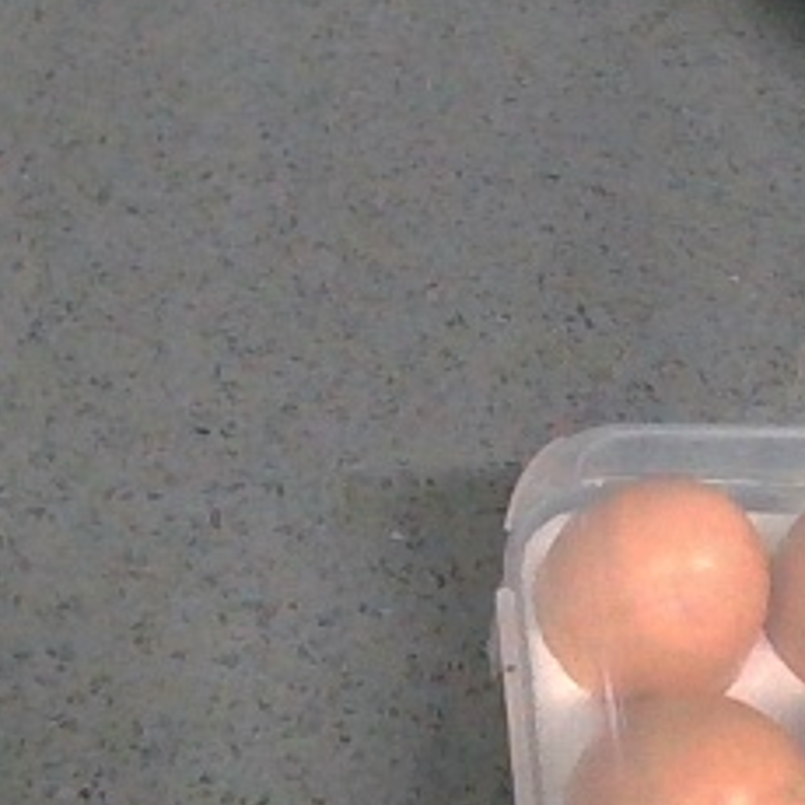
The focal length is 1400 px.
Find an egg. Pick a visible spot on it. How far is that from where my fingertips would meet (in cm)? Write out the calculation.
Where the fingertips would meet: pixel (530, 662), depth ≈ 10.2 cm
Egg: pixel (656, 575), depth ≈ 24.4 cm
Ahead = object depth - fingertip depth = 24.4 - 10.2 = 14.2 cm
Right of the fingertips ≈ 3.4 cm
Down from the fingertips ≈ 1.5 cm
Distance = √(ahead² + right² + down²) = √(14.2² + 3.4² + 1.5²) = 14.7 cm
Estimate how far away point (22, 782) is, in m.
0.265
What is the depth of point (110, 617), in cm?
29.3
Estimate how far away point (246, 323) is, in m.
0.359
